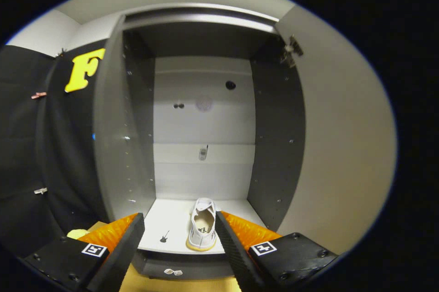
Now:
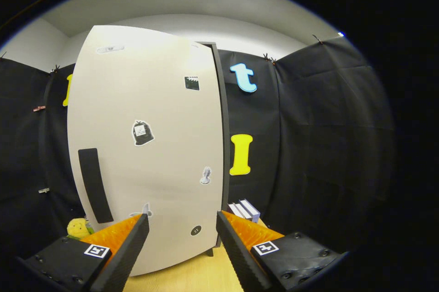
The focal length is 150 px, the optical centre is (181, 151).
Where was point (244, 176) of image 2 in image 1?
hidden
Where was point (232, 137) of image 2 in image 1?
hidden
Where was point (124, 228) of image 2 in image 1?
on the gripper
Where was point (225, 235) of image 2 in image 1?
on the gripper
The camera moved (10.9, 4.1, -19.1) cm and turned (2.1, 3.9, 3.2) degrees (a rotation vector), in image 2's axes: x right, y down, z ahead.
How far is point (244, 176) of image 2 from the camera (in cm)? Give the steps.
Same point in image 1: hidden, so can't triangulate
Depth ≈ 87.7 cm
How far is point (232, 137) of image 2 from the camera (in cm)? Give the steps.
Same point in image 1: hidden, so can't triangulate
Depth ≈ 83.7 cm
